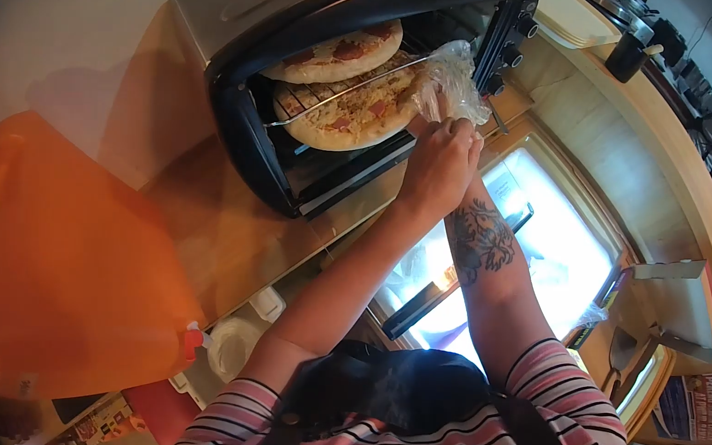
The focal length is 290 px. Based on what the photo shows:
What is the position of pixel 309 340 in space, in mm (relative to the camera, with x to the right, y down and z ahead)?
(-50, 125, 283)

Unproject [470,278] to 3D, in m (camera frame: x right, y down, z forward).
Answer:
(0.126, 0.063, 0.293)

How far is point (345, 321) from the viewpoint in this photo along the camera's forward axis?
291 mm

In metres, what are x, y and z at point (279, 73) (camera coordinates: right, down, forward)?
(-0.098, -0.184, 0.309)

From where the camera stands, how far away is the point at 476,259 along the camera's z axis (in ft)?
0.94

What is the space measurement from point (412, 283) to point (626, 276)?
0.54m

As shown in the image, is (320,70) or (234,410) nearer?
(234,410)

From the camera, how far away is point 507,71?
0.59 m

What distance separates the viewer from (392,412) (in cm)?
19.7

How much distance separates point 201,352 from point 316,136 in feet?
2.12

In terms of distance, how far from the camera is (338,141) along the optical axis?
34.3 centimetres

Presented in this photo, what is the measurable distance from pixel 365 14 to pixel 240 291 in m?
0.43

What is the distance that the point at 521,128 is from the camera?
24.04 inches

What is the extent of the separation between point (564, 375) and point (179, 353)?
0.46m

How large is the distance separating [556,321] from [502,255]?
63.5 cm

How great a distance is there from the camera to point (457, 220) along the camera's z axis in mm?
305

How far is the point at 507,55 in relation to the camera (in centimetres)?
35.6

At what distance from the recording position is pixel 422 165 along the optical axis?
267 mm

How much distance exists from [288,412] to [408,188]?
23.8 cm
